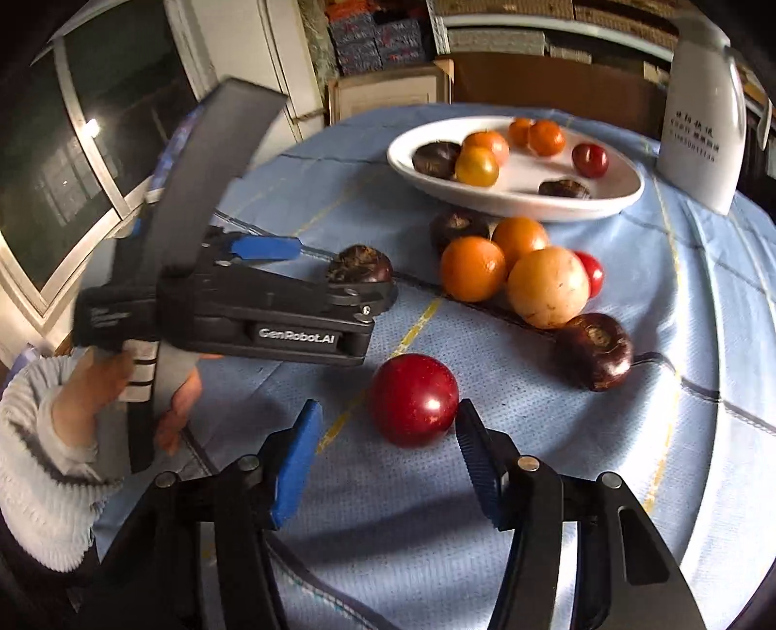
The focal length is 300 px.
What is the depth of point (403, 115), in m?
0.50
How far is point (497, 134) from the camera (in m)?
0.23
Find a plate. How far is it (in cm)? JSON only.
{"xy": [513, 195], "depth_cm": 16.3}
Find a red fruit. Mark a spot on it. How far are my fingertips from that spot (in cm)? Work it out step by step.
Where the fingertips would meet: pixel (392, 412), depth ≈ 12.9 cm
Red fruit: pixel (413, 392), depth ≈ 10.5 cm
Ahead = object depth - fingertip depth = 10.5 - 12.9 = -2.4 cm
Right of the fingertips ≈ 0.7 cm
Down from the fingertips ≈ -1.4 cm
Straight-line distance = sqrt(ahead^2 + right^2 + down^2) = sqrt((-2.4)^2 + 0.7^2 + (-1.4)^2) = 2.9 cm
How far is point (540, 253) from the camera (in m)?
0.13
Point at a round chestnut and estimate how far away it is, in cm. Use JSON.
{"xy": [359, 263], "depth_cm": 17.4}
